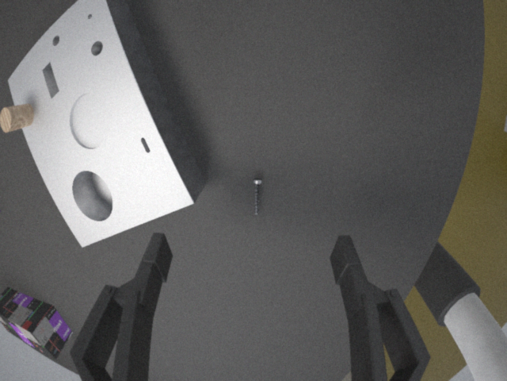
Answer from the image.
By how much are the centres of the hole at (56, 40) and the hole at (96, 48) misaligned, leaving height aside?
2.0 inches
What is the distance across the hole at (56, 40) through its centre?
0.4 inches
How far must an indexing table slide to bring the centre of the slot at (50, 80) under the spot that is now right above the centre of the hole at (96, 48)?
2.2 inches
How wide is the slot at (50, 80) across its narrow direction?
0.5 inches
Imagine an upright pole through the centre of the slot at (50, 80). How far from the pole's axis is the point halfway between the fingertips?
8.1 inches
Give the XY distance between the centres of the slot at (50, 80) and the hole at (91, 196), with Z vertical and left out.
4.2 inches
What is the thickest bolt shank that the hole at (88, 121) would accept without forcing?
1.7 inches
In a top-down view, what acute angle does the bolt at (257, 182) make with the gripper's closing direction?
89°
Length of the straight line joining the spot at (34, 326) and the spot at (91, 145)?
15.5 inches
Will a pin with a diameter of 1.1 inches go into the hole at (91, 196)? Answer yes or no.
yes
